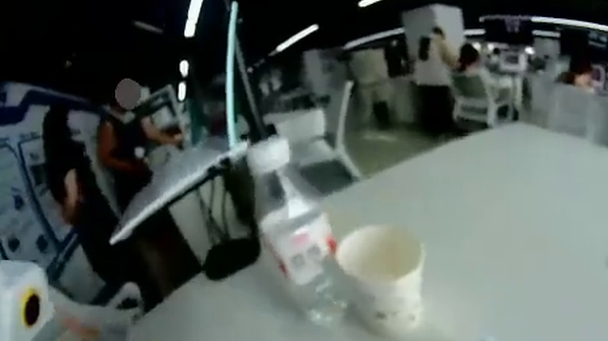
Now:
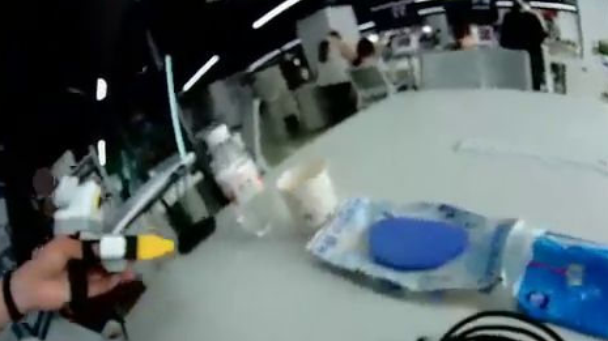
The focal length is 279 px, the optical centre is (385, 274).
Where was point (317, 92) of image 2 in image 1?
[411, 88]
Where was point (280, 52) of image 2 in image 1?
[380, 38]
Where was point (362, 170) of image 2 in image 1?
[487, 253]
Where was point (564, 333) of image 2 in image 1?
out of view
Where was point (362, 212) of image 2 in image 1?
out of view
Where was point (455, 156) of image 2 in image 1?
out of view
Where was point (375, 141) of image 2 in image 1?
[502, 198]
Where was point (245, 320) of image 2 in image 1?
out of view
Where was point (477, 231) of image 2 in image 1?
out of view
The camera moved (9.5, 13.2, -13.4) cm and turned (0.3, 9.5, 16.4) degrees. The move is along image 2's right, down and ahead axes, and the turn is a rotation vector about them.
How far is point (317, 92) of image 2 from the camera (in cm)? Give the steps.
In image 1: (411, 88)
Lens distortion: too large to triangulate
Depth by eye ≈ 293.1 cm
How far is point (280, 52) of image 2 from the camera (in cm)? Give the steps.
In image 1: (380, 38)
Lens distortion: too large to triangulate
Depth by eye ≈ 300.1 cm
